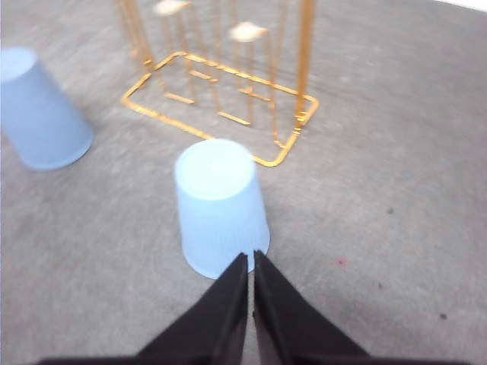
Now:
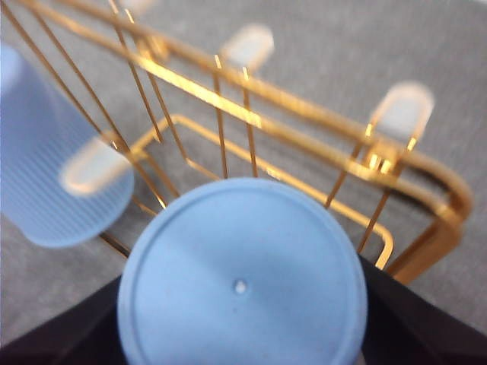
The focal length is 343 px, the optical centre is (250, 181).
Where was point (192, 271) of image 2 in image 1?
moved
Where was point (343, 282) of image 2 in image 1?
moved
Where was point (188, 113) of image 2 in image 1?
[189, 52]
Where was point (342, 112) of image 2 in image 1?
[287, 47]
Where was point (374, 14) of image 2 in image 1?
out of view
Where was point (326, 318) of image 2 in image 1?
moved
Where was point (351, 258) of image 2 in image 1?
moved
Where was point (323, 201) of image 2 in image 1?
[278, 87]
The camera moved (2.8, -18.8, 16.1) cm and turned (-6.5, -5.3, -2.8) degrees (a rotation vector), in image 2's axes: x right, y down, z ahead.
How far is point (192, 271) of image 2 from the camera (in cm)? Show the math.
Match in image 1: it moved, so can't triangulate
Depth ≈ 8.0 cm
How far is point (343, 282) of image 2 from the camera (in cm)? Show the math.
Match in image 1: it moved, so can't triangulate
Depth ≈ 7.8 cm
